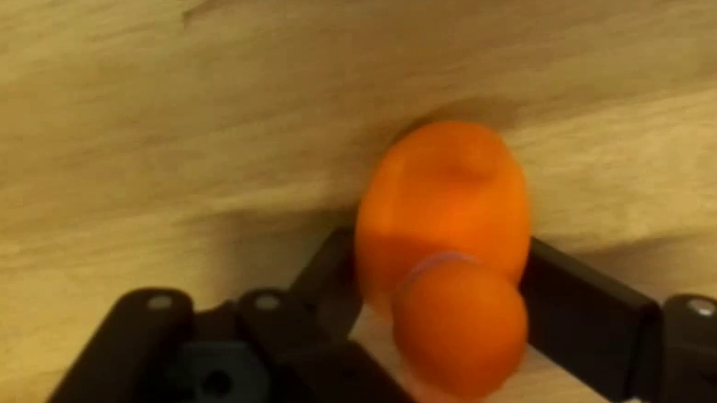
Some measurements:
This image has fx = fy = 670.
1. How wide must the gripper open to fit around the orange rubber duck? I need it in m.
0.036
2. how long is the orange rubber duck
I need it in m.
0.056
